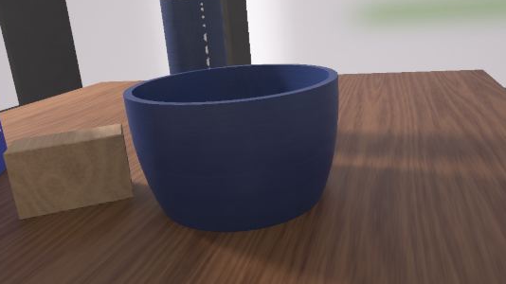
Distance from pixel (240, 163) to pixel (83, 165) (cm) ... 12.0
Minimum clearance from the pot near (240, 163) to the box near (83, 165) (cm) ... 1.1
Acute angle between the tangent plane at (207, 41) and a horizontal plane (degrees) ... 90
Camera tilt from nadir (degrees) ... 72
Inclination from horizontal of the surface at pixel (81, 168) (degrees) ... 90
